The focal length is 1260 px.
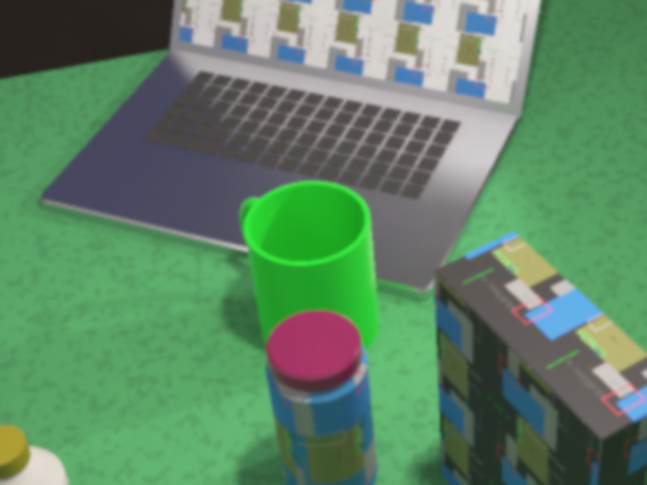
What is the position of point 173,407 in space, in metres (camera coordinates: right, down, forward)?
(-0.108, 0.119, 0.923)

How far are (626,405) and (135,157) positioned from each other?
0.604 m

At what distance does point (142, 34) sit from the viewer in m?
2.792

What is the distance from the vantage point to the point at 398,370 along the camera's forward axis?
0.929 metres

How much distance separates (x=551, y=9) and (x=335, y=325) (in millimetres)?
608

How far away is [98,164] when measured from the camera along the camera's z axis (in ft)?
3.683

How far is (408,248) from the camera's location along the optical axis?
1.008 metres

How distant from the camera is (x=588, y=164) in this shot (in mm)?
1085

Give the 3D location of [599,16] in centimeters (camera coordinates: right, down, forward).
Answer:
(27.7, -22.7, 125.4)

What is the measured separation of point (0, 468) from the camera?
741 millimetres

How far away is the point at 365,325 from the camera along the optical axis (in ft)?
3.051

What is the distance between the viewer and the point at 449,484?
2.787 feet
